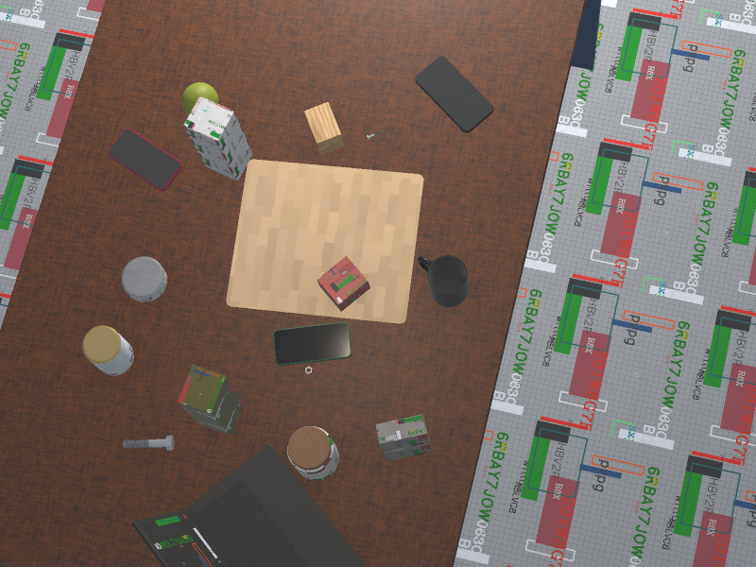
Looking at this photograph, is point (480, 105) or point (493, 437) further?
point (493, 437)

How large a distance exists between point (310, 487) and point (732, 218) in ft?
4.63

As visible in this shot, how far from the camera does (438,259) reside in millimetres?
2965

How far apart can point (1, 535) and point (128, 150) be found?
79.3cm

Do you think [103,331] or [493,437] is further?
[493,437]

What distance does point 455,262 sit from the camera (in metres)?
2.99

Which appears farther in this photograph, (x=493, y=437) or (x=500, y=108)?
(x=493, y=437)

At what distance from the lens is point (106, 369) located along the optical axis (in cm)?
299.4

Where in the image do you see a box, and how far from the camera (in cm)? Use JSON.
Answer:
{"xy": [403, 438], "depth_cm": 278.8}

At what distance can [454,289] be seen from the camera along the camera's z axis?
9.971 feet

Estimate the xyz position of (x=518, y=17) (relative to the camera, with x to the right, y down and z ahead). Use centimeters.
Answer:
(28.3, -53.7, 318.9)

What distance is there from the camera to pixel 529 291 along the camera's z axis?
3812 mm

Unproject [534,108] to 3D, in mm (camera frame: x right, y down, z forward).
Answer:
(310, -347, 3132)

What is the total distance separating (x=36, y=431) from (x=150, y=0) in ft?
3.02

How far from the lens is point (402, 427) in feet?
9.16

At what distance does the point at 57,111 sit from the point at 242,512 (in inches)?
59.56

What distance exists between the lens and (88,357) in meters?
2.96

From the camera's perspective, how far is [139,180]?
316.1cm

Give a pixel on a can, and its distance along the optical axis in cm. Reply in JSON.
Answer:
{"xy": [144, 279], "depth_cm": 306.6}
